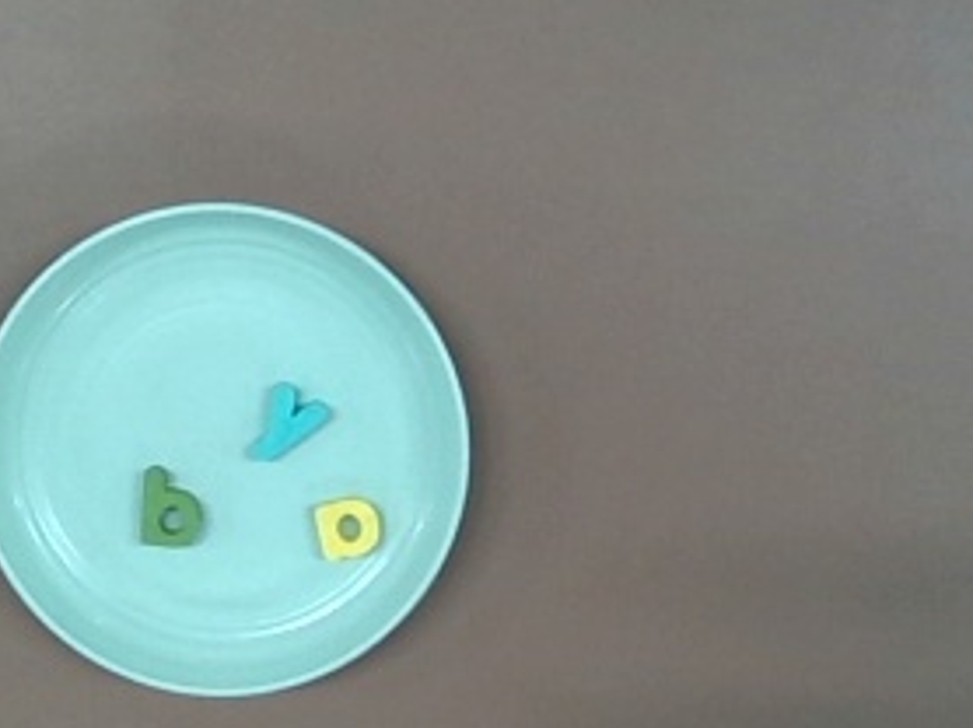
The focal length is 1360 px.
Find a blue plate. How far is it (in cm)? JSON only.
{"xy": [222, 453], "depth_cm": 55.9}
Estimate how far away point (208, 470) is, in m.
0.560
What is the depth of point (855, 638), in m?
0.573
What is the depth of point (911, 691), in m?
0.576
